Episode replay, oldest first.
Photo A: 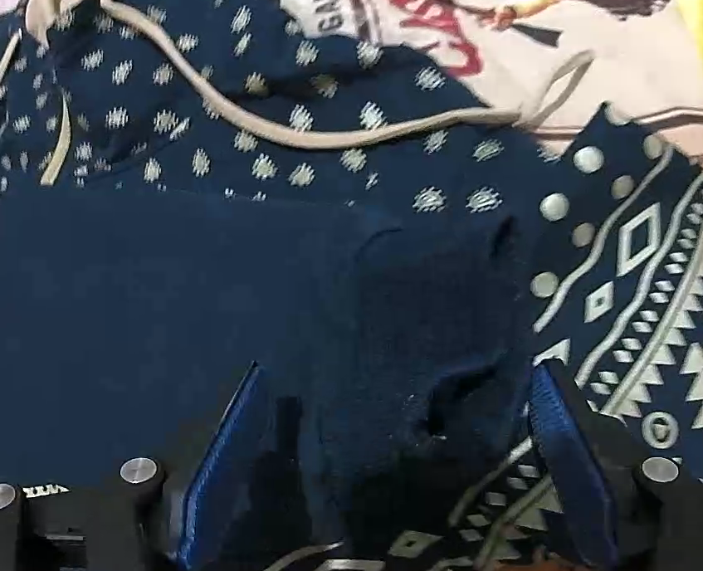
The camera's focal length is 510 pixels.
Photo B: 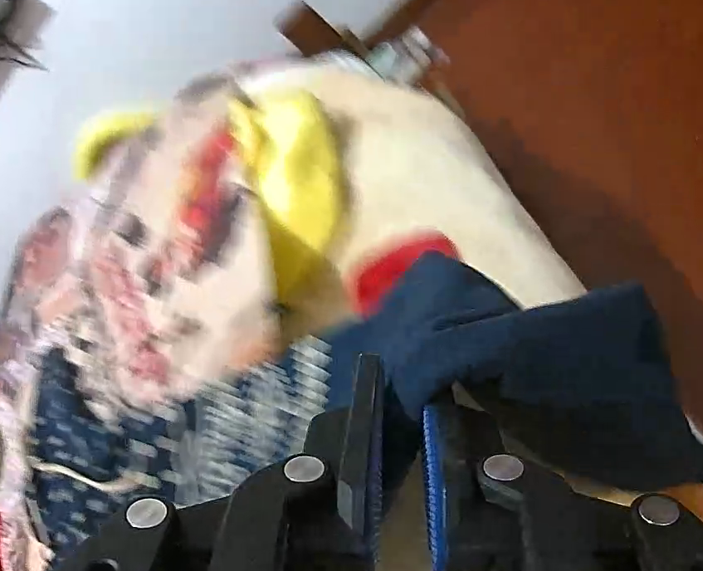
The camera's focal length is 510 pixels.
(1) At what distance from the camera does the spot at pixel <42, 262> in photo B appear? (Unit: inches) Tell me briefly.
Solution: Approximately 28.8 inches.
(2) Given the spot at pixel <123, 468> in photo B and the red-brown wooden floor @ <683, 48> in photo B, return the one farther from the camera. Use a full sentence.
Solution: The red-brown wooden floor @ <683, 48> in photo B sits farther back.
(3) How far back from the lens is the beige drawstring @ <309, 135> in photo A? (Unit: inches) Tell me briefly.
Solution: Its depth is about 8.1 inches.
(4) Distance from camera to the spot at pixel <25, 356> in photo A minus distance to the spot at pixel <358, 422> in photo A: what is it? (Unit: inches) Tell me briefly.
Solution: Approximately 2.5 inches.
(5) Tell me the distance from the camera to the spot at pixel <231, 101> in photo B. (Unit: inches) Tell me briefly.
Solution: Looks like 20.5 inches.
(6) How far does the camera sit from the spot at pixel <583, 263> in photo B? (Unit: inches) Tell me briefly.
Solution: It's about 31.6 inches away.
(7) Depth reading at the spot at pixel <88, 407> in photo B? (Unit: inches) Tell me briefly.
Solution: It's roughly 16.2 inches from the lens.
